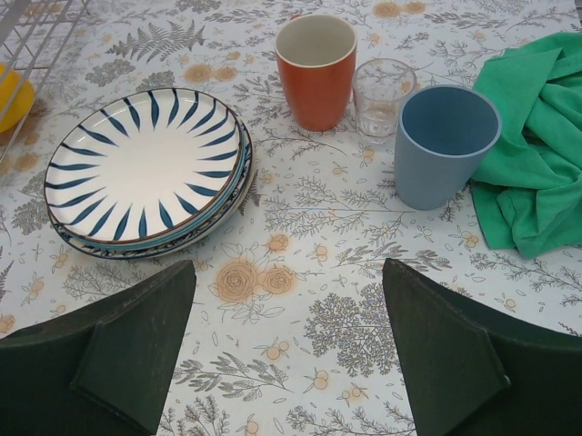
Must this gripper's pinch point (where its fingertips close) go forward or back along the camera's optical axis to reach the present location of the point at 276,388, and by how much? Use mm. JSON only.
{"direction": "forward", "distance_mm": 151}

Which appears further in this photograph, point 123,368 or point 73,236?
point 73,236

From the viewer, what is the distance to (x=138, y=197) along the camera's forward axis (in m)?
0.34

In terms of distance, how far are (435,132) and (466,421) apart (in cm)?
30.1

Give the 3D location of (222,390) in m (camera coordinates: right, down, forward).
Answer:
(-0.059, 0.144, 0.305)

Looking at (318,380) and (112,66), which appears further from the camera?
(112,66)

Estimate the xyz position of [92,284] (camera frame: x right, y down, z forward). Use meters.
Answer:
(-0.204, 0.064, 0.363)

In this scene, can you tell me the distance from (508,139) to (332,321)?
0.23 metres

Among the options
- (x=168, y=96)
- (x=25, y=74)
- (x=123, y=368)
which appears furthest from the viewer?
(x=25, y=74)

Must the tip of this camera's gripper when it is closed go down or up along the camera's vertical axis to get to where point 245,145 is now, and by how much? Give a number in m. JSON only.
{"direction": "up", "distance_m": 0.096}

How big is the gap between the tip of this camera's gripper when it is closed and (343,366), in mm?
191

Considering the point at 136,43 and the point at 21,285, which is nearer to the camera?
the point at 21,285

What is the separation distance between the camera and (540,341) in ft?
0.21

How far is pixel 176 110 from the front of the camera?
1.324ft

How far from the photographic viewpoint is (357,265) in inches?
13.52

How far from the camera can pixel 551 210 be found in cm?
28.9

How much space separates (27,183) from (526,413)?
53.1cm

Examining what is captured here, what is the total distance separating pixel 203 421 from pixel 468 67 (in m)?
0.49

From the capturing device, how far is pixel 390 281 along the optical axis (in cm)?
13.8

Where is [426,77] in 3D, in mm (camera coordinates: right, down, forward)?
(170, -183, 448)

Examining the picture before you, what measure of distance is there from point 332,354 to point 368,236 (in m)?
0.12

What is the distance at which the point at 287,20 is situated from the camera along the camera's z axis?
1.750ft

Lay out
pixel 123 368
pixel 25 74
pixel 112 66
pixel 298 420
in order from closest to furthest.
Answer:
pixel 123 368, pixel 298 420, pixel 25 74, pixel 112 66

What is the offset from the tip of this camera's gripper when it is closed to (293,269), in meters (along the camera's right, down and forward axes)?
(0.003, 0.027, 0.200)

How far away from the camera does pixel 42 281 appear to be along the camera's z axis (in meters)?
0.37

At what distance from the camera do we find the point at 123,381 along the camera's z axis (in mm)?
87

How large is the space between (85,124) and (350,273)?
0.33m
